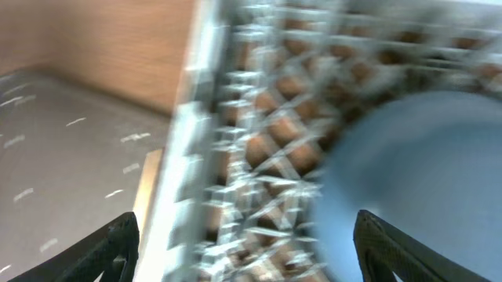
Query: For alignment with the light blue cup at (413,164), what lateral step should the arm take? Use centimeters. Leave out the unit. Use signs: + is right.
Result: 10.9
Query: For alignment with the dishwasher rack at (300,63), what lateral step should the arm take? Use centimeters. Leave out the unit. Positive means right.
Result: 5.9
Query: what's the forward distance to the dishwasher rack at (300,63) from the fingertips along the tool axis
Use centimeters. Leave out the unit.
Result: 23.4
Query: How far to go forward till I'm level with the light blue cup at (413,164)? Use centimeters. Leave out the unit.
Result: 7.4
